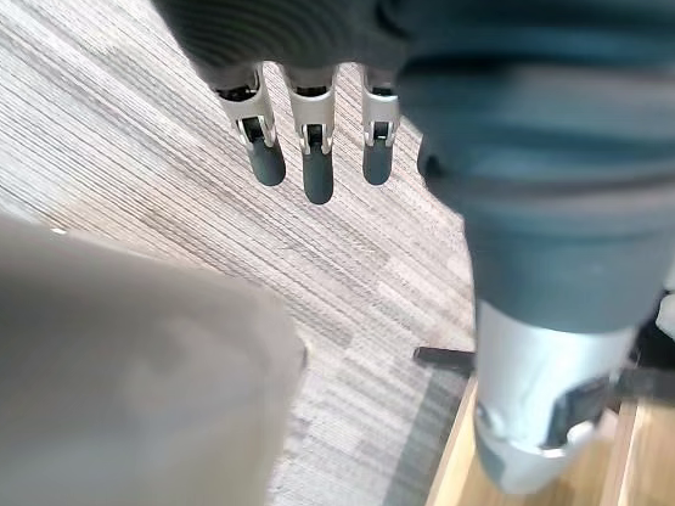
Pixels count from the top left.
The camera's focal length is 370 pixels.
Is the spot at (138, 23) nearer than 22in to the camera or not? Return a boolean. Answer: True
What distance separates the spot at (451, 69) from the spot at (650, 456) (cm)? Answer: 33.5cm
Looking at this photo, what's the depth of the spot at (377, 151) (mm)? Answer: 157mm
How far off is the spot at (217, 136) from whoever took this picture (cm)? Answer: 43.9cm
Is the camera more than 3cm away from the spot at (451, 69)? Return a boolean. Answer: True
